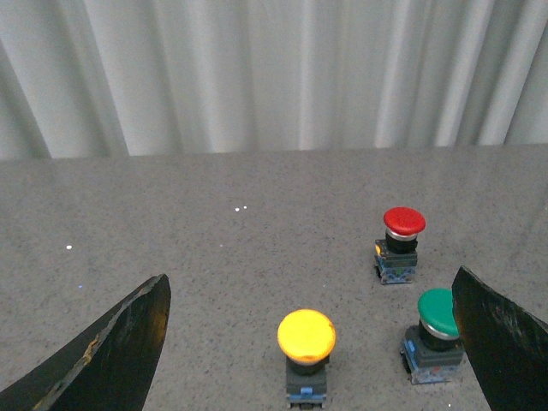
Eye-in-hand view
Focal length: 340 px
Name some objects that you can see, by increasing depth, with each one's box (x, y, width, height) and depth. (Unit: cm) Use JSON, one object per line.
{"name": "yellow push button", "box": [277, 309, 59, 57], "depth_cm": 22.5}
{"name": "green push button", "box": [418, 289, 41, 48], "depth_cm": 23.8}
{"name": "red push button", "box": [384, 207, 42, 29], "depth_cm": 31.7}
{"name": "gray curtain", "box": [0, 0, 548, 159], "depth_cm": 59.7}

